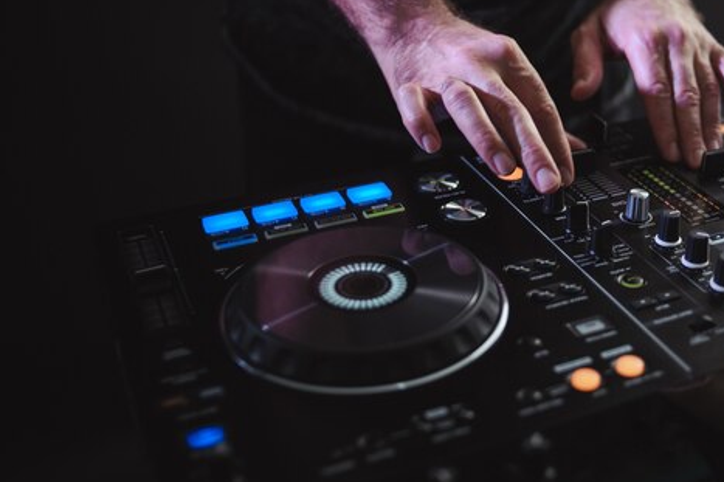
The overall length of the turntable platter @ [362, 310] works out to 0.153 metres.
